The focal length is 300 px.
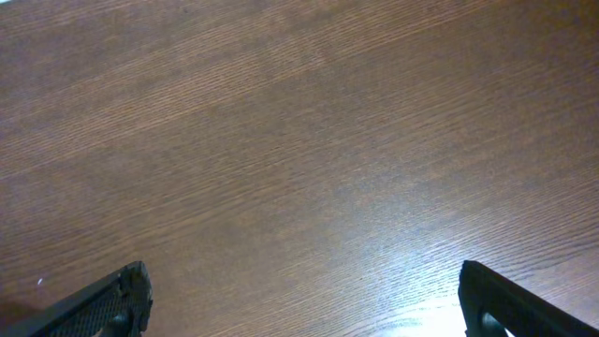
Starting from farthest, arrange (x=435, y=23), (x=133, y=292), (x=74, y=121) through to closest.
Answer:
(x=435, y=23)
(x=74, y=121)
(x=133, y=292)

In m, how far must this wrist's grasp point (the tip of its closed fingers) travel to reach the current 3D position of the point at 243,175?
0.200

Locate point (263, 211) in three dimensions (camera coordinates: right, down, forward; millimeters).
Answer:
(-32, 41, 288)

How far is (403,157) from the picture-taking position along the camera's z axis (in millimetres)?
298

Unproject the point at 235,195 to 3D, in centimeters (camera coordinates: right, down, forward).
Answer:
(-5.8, 2.6, 28.6)

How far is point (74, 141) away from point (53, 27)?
4.17 inches

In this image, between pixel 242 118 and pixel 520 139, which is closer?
pixel 242 118

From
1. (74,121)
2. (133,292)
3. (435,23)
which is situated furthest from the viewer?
(435,23)

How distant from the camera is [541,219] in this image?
0.309m

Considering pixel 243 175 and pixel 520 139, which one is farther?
pixel 520 139

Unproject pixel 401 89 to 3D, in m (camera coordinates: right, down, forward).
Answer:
(0.103, -0.077, 0.298)

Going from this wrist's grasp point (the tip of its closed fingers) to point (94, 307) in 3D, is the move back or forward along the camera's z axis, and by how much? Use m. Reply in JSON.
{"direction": "back", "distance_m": 0.025}

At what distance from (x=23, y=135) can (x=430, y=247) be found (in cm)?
39.6

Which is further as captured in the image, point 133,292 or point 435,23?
point 435,23

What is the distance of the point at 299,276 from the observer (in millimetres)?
290

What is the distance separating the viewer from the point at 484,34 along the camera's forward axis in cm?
30.5

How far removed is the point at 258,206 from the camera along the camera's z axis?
28.8 centimetres

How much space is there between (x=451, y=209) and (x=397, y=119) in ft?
0.345

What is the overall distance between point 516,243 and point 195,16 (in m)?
0.389

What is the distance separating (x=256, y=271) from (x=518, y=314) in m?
0.244

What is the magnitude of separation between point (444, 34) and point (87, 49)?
342 millimetres

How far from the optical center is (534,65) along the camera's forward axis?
30.9 cm

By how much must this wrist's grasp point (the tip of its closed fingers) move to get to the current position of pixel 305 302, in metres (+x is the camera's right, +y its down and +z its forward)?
(0.009, 0.095, 0.196)

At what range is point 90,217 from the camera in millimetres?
276

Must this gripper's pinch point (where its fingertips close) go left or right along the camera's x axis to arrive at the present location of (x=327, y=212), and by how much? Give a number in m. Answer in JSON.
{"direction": "right", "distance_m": 0.029}

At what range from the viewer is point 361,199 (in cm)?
29.5

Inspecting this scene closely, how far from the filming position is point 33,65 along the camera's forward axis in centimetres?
27.3
